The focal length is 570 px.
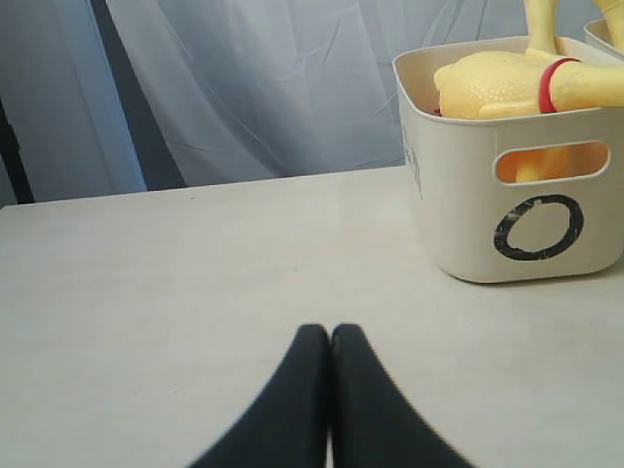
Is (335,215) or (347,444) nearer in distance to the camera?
(347,444)

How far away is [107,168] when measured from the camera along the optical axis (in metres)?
1.092

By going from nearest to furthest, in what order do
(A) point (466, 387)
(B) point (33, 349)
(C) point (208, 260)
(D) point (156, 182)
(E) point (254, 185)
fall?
(A) point (466, 387) < (B) point (33, 349) < (C) point (208, 260) < (E) point (254, 185) < (D) point (156, 182)

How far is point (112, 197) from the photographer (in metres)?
0.723

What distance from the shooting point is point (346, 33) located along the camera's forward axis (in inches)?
30.49

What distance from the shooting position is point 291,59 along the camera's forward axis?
0.812 meters

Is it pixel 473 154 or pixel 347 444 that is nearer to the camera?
pixel 347 444

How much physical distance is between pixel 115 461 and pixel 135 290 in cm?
19.2

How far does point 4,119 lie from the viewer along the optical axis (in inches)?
31.16

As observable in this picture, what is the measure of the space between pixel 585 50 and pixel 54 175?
0.957m

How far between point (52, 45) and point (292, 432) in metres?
1.060

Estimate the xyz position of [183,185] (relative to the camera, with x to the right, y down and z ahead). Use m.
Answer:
(-0.228, -0.086, 1.022)

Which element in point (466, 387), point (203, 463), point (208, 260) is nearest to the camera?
point (203, 463)

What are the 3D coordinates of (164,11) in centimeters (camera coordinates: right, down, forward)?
(-21.3, -32.3, 82.9)

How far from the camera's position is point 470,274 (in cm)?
46.2

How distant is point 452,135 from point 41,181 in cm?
95.3

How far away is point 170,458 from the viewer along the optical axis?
35.9 cm

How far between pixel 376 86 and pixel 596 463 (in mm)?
600

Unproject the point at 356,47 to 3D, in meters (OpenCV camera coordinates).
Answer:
(0.062, -0.258, 0.783)

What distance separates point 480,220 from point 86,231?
43.7 cm

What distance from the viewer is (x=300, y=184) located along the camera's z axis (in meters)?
0.688

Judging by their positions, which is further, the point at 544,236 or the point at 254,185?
the point at 254,185

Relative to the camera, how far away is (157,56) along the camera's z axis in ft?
2.900
